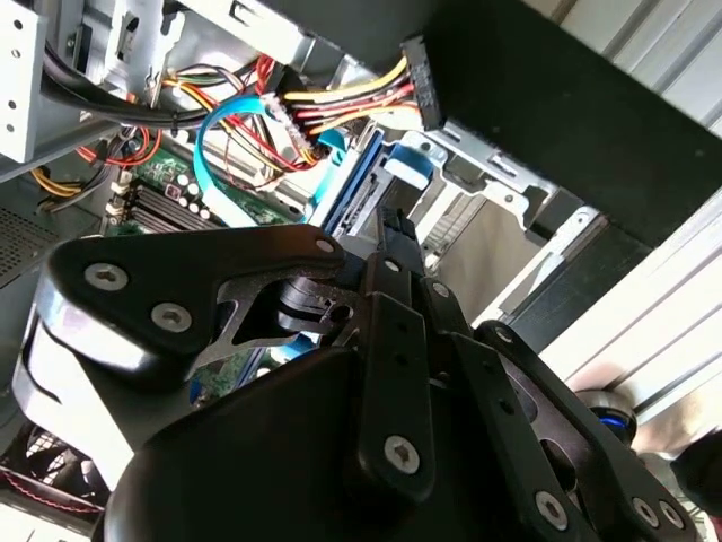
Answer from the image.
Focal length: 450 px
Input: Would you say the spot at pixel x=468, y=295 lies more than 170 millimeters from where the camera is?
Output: Yes.
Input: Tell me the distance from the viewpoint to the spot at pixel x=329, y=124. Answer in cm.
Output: 14.2 centimeters.
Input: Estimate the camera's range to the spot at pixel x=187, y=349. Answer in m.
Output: 0.070 meters.
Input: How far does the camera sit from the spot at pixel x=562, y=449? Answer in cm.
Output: 10.2 centimeters.
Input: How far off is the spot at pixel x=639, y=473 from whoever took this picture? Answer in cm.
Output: 9.1 centimeters.
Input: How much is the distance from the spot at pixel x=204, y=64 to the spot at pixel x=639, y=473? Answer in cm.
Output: 29.6 centimeters.
